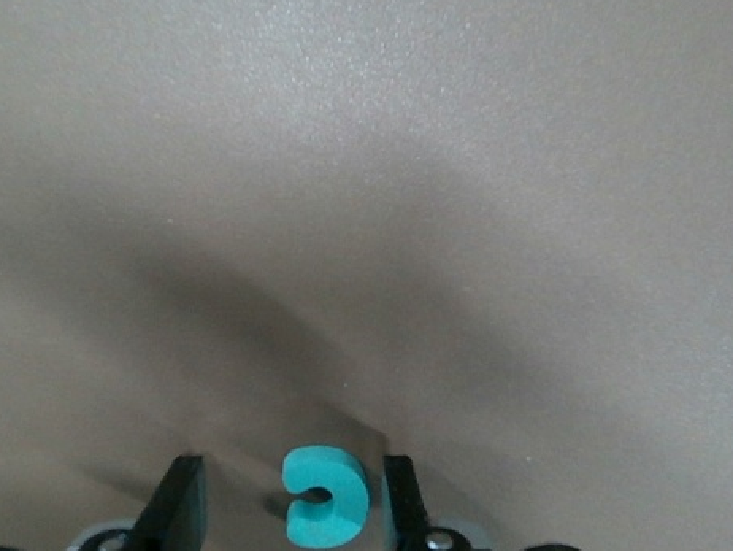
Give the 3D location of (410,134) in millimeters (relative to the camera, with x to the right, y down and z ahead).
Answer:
(10, -34, 148)

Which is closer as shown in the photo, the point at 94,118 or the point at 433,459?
the point at 94,118

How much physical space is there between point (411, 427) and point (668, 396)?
6.8cm

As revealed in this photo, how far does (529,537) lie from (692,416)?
5.4 cm

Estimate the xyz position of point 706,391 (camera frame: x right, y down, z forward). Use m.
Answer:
(0.089, 0.030, 0.167)

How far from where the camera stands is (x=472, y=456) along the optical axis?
16.6 centimetres

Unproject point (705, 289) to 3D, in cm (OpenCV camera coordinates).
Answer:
(8.6, 0.4, 16.1)

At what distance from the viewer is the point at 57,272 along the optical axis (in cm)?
14.8

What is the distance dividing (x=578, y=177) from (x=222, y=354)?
9.9 cm

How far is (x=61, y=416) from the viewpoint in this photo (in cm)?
15.6

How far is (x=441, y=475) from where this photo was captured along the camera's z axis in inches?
6.57

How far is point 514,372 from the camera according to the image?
162mm

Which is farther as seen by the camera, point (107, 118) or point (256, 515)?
point (256, 515)

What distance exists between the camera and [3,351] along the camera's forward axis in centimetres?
15.2

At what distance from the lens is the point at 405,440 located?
0.164m

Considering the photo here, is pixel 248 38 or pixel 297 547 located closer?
pixel 248 38

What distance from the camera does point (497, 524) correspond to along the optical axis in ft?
0.560

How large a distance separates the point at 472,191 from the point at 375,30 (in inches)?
1.76

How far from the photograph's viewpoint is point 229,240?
150 millimetres

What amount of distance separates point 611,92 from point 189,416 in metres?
0.133
